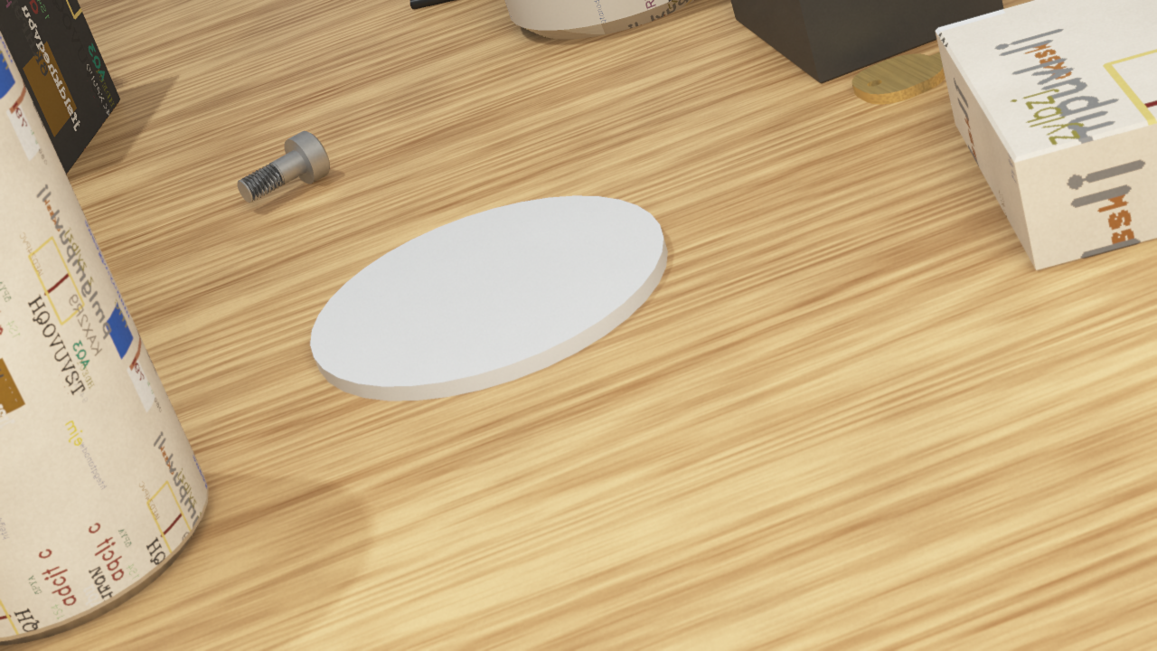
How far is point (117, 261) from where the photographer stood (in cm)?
56.2

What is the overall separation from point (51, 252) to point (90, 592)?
0.230 ft

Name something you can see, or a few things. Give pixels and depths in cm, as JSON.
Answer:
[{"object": "coaster", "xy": [489, 298], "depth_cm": 45.4}]

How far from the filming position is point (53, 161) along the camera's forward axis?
37.1 centimetres

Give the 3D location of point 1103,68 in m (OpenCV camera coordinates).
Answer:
(0.115, -0.056, 0.410)

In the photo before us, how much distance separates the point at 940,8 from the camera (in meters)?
0.521

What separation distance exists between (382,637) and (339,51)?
1.224 ft

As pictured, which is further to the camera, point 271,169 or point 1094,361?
point 271,169

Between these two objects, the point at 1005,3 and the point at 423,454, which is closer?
the point at 423,454

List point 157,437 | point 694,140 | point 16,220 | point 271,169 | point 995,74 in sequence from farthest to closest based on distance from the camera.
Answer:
point 271,169 → point 694,140 → point 995,74 → point 157,437 → point 16,220

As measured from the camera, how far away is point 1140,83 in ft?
1.305

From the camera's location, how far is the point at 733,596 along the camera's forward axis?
1.080 ft

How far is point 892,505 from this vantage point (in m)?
0.339

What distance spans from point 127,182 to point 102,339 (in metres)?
0.260

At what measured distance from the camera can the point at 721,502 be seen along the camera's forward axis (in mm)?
356

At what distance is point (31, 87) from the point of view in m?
0.637

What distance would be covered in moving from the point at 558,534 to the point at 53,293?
0.356ft

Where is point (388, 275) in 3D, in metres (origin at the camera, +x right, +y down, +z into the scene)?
(-0.049, -0.013, 0.484)
